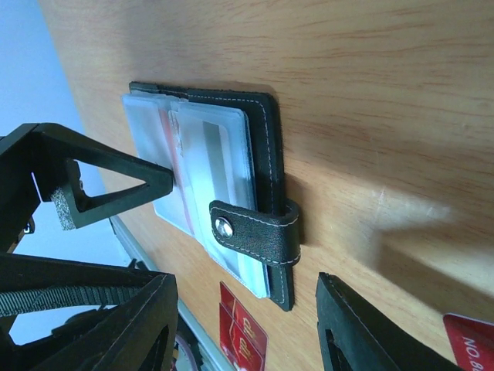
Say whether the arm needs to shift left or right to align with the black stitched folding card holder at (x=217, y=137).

left

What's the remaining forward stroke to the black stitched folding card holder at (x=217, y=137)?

roughly 5.1 cm

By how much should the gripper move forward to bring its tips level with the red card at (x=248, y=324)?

roughly 7.5 cm

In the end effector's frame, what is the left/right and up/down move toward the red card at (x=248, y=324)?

0.1 cm to the right, 10.7 cm down

